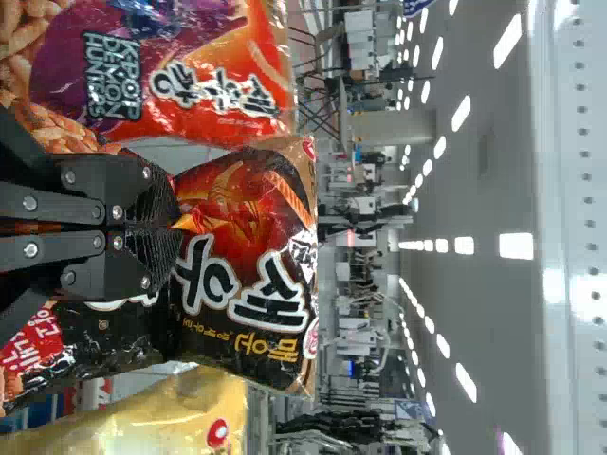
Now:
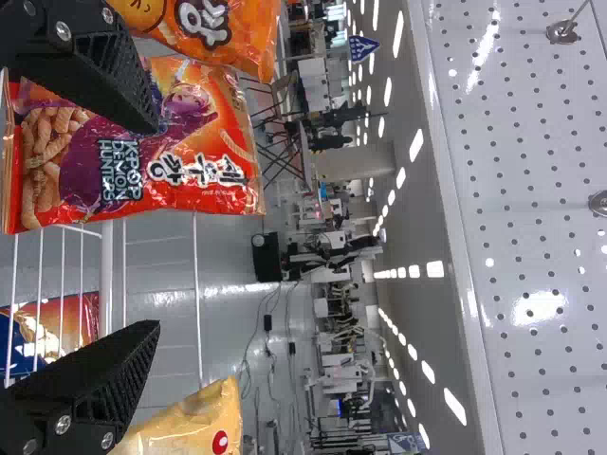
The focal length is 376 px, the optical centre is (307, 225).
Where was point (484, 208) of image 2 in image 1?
[593, 173]
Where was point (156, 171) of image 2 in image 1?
[162, 84]
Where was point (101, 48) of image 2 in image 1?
out of view
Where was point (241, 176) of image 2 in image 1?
[271, 106]
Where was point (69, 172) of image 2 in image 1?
[44, 72]
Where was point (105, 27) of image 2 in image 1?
moved
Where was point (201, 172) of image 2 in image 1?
[220, 94]
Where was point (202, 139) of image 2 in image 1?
[224, 50]
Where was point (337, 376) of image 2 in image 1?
[351, 339]
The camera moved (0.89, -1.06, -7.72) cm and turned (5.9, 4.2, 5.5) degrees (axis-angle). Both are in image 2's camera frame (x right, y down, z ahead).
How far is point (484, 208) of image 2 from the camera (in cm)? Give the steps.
Same point in image 1: (593, 173)
Lens distortion: small
With the camera's turn undone = (593, 173) rotated by (-5.9, -4.2, -5.5) degrees = (545, 189)
Disparity in x = 545 − 484 = 61 px
Pixels from centre = 545 − 307 = 238 px
Depth = (focal length × move right − pixels from centre × move ahead) ÷ disparity = (376 × 0.89 − 238 × (-7.72)) ÷ 61 = (334.64 − (-1837.36)) ÷ 61 = 2172 ÷ 61 = 35.6 cm
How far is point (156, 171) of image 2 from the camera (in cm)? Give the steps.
Same point in image 1: (162, 84)
Lens distortion: small
With the camera's turn undone = (162, 84) rotated by (-5.9, -4.2, -5.5) degrees = (123, 139)
Disparity in x = 123 − 156 = -33 px
Pixels from centre = 123 − 307 = -184 px
Depth = (focal length × move right − pixels from centre × move ahead) ÷ disparity = (376 × 0.89 − (-184) × (-7.72)) ÷ (-33) = (334.64 − 1420.48) ÷ (-33) = -1085.84 ÷ (-33) = 32.9 cm
